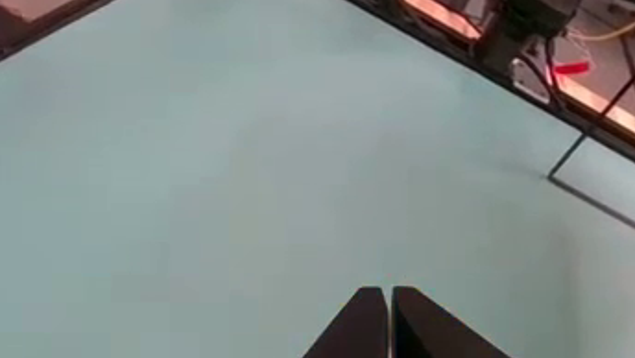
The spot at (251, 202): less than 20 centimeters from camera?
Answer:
no
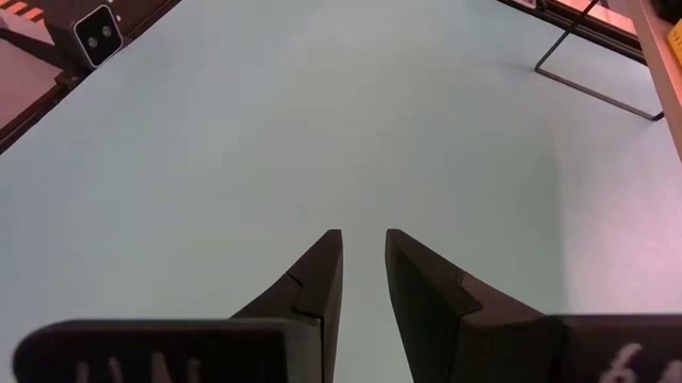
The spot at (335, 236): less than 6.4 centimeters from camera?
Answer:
no
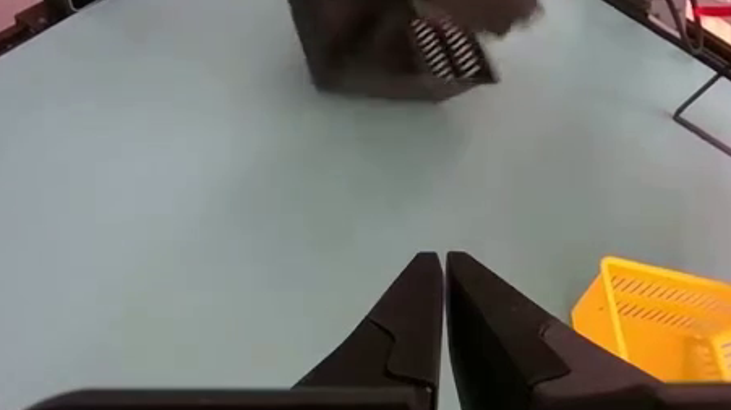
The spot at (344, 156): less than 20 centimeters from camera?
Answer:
no
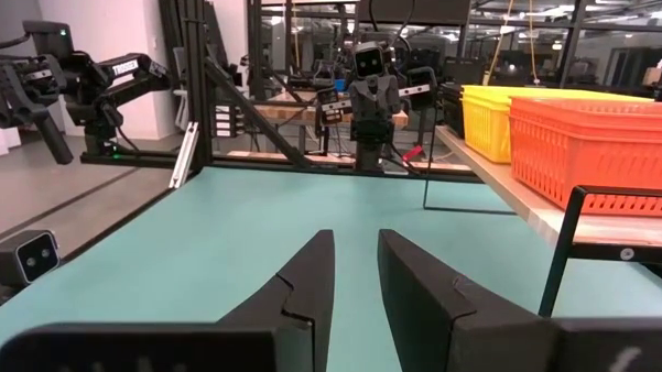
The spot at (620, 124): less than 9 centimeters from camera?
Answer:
no
